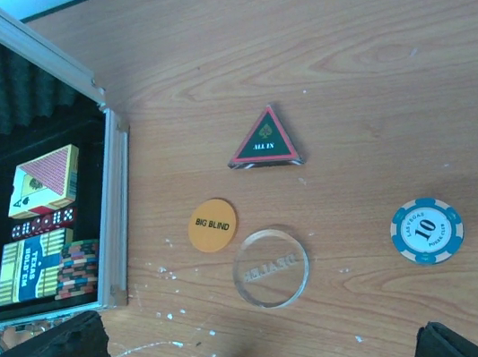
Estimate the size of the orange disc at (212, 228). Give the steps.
Real size ≈ 4.7 cm
Endpoints: (212, 199), (212, 251)
Size in pixels = 251 - 199 = 52 px
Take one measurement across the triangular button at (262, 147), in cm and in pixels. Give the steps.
Real size ≈ 5.7 cm
Endpoints: (231, 166), (286, 133)
Size in pixels = √((286 - 231)² + (166 - 133)²) = 64 px
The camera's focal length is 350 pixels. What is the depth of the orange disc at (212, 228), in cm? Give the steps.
Distance from the camera = focal length · real size / size in pixels = 350 · 4.7 / 52 = 31.6 cm
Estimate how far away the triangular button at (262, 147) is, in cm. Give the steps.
Distance from the camera = focal length · real size / size in pixels = 350 · 5.7 / 64 = 31.2 cm
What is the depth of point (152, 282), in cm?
32.4
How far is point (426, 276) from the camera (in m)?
0.236
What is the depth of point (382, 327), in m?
0.238
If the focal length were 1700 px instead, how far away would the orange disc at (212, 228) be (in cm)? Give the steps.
Distance from the camera = focal length · real size / size in pixels = 1700 · 4.7 / 52 = 153.7 cm
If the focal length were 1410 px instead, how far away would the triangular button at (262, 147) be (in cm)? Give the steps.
Distance from the camera = focal length · real size / size in pixels = 1410 · 5.7 / 64 = 125.6 cm
